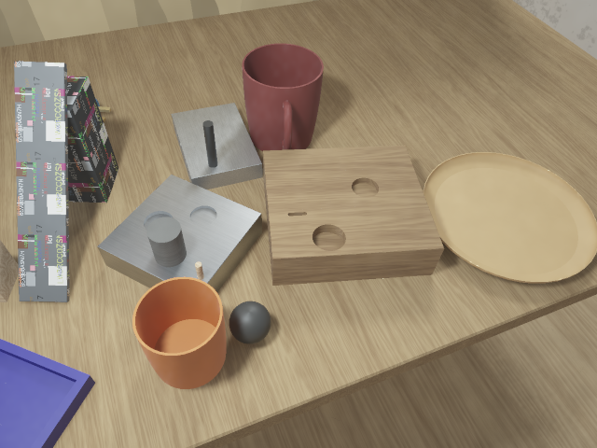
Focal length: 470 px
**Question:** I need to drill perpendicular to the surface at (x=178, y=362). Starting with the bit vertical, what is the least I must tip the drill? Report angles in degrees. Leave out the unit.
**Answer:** 90

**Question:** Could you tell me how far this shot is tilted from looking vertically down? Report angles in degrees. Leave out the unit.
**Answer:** 40

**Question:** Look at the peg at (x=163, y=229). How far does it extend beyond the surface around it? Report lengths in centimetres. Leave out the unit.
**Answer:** 4

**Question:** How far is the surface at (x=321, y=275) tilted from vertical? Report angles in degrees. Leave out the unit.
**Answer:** 0

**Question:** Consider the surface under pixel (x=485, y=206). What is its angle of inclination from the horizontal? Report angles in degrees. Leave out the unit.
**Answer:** 0

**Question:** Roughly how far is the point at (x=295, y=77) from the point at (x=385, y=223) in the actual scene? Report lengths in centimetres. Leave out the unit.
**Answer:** 26

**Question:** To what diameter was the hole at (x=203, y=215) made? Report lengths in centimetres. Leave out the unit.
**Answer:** 3

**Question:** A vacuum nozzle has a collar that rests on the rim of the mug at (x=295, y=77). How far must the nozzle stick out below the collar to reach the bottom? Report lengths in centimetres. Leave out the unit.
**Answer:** 10

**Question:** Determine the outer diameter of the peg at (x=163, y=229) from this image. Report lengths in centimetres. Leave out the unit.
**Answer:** 3

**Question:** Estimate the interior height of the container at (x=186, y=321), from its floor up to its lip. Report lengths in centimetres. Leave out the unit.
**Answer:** 7

